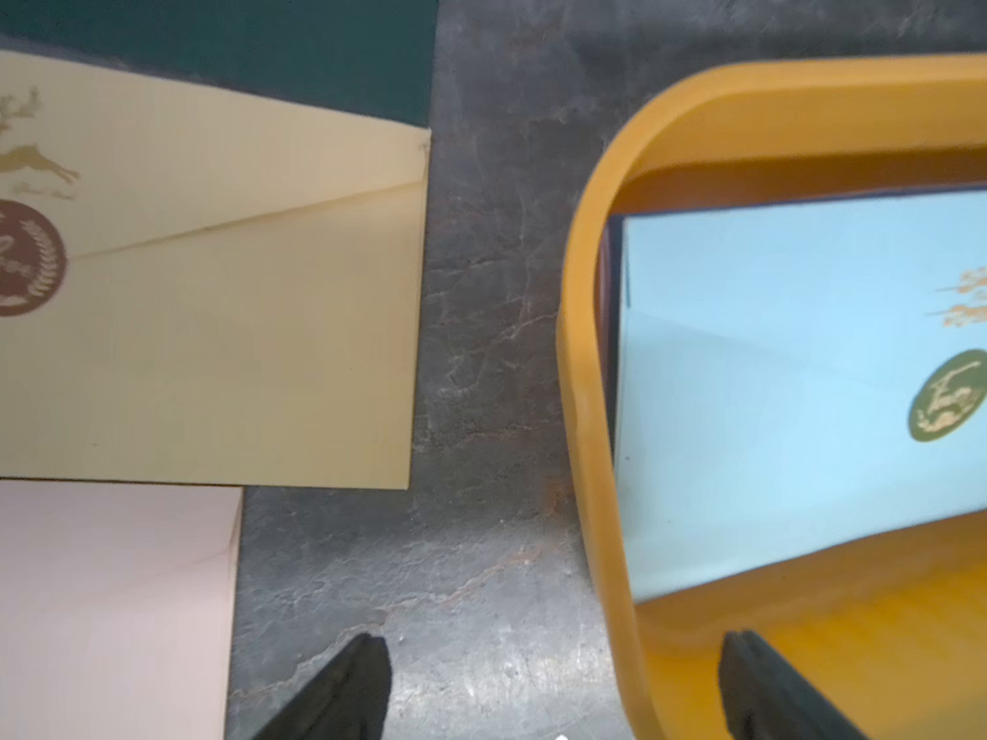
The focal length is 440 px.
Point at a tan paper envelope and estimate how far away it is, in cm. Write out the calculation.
Pixel: (171, 311)
Edges: (152, 480), (176, 82)
Apparent size = sqrt((176 - 152)^2 + (480 - 82)^2) = 399 px
True size ≈ 10.8 cm
Distance from the camera = focal length * true size / apparent size = 440 * 10.8 / 399 = 11.9 cm
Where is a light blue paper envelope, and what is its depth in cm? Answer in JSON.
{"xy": [797, 315], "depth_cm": 11.6}
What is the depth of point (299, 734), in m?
0.066
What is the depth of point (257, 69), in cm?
13.3
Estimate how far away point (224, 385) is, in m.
0.132
